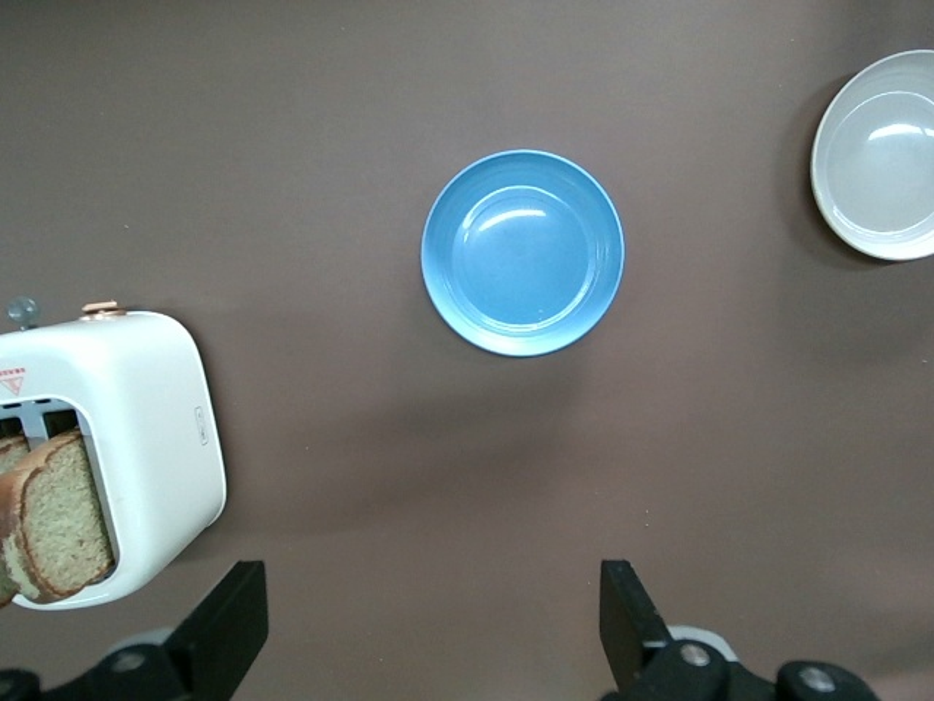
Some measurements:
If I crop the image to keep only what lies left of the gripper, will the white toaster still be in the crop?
Yes

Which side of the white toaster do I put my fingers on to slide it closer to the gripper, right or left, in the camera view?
Left

